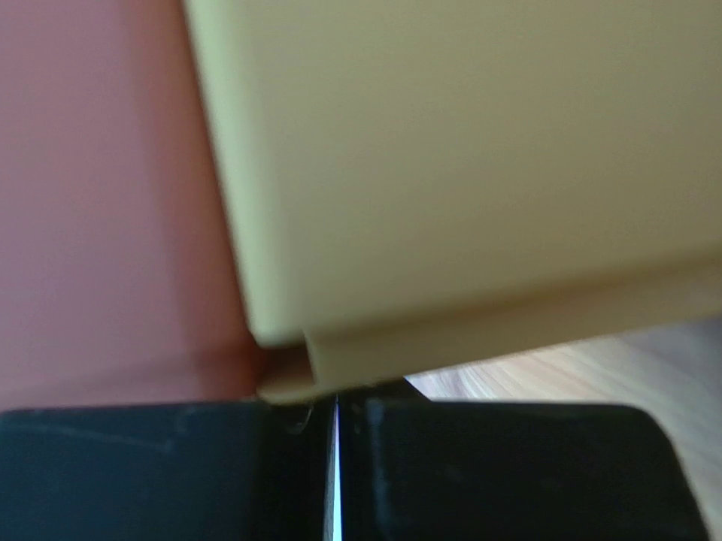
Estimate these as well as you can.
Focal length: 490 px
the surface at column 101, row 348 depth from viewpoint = 7 centimetres.
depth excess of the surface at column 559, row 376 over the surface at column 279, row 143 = 10 centimetres.
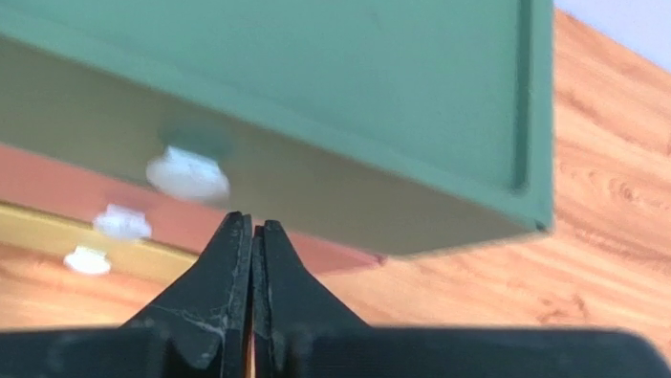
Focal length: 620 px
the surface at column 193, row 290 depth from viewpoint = 10 centimetres.
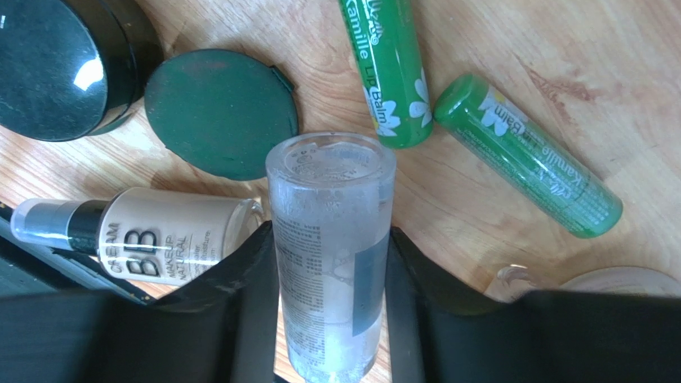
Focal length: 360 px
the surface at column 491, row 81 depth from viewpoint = 12 centimetres.
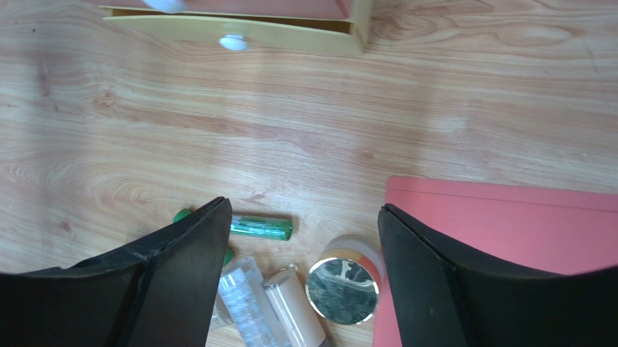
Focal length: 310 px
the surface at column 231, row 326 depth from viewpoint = 33 centimetres.
